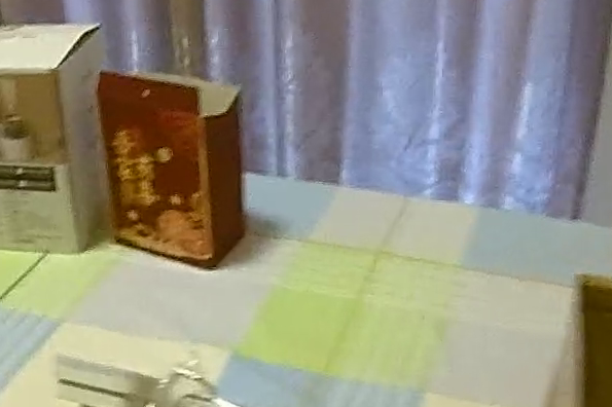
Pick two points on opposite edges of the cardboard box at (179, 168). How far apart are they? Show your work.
Physical size ≈ 11.3 cm
Opposite edges: (108, 171), (242, 166)
Apparent size = √((242 − 108)² + (171 − 166)²) = 134 px
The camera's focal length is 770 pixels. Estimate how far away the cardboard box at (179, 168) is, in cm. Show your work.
Depth = focal length × physical size / apparent size = 770 × 11.3 / 134 = 64.9 cm
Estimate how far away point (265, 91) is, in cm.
159.3
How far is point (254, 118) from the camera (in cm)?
163.6
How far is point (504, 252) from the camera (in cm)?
65.7
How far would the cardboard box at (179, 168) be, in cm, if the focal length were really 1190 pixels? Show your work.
Depth = focal length × physical size / apparent size = 1190 × 11.3 / 134 = 100.4 cm
